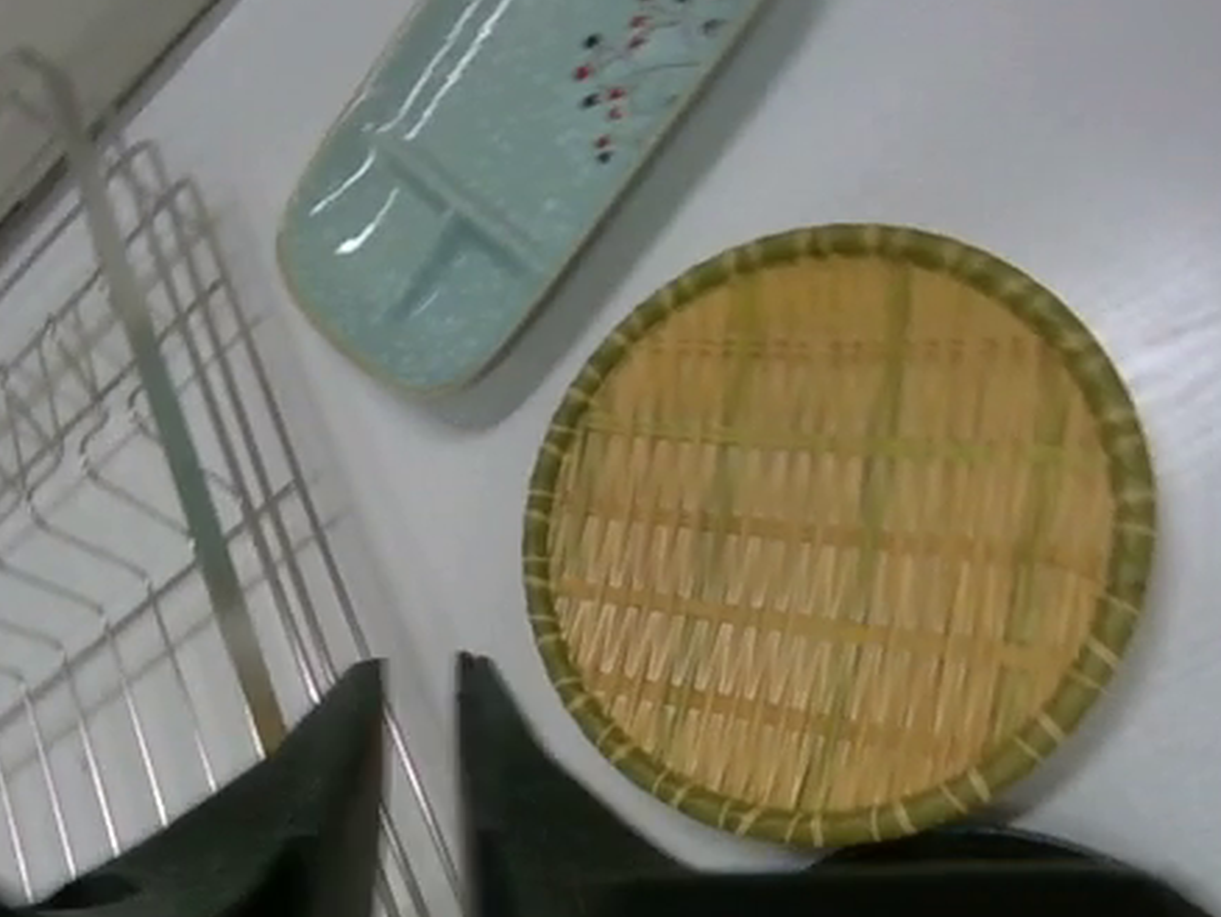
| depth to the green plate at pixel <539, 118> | 16.1 in |
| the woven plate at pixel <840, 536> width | 6.9 in |
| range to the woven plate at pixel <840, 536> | 12.4 in |
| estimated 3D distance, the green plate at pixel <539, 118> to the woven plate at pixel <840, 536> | 7.8 in |
